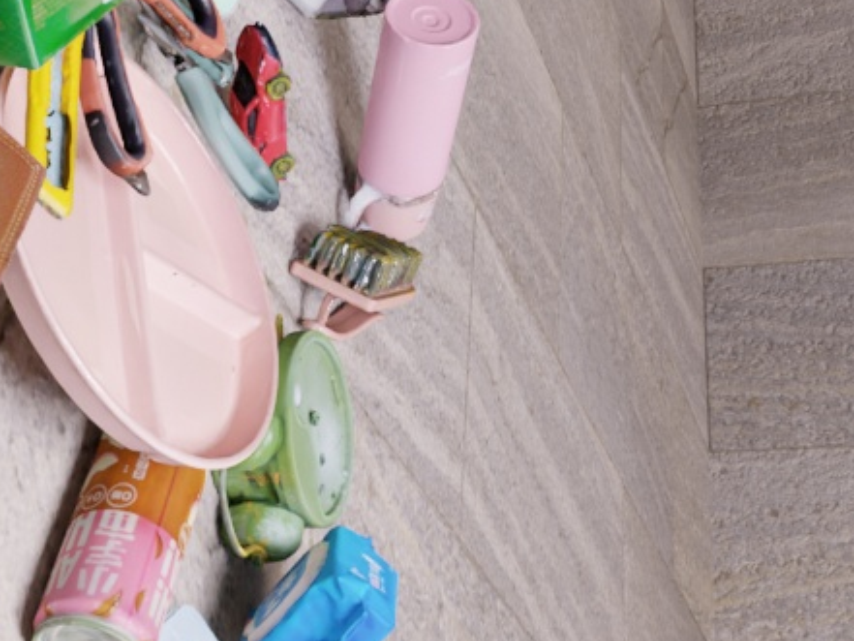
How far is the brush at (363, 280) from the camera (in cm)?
124.0
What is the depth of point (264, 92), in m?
1.07
